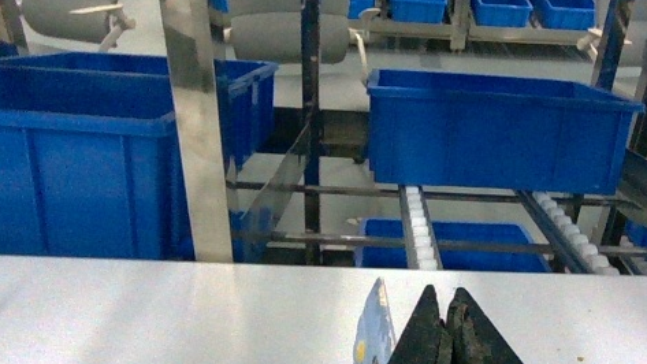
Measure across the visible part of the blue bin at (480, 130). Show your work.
Actual size: about 44.1 cm
Endpoints: (370, 125), (627, 138)
Size in the image = sqrt((627 - 370)^2 + (138 - 125)^2) = 257 px
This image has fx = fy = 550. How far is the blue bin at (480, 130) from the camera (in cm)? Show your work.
Depth = focal length * actual size / size in the image = 550 * 44.1 / 257 = 94.4 cm
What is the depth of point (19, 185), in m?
0.57
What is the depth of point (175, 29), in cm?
43.2
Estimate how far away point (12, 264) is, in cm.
52.2
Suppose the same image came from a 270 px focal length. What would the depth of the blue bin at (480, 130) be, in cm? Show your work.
Depth = focal length * actual size / size in the image = 270 * 44.1 / 257 = 46.3 cm
